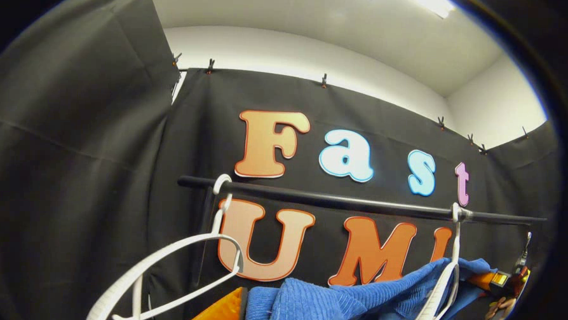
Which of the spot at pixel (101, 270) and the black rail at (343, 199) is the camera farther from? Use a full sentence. Checking the spot at pixel (101, 270) against the black rail at (343, 199), the farther from the camera turns out to be the spot at pixel (101, 270).
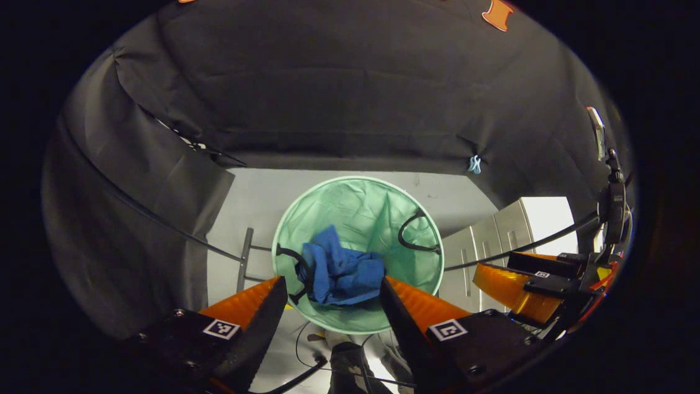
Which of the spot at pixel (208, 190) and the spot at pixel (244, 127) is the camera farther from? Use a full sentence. Checking the spot at pixel (208, 190) against the spot at pixel (244, 127), the farther from the camera turns out to be the spot at pixel (208, 190).
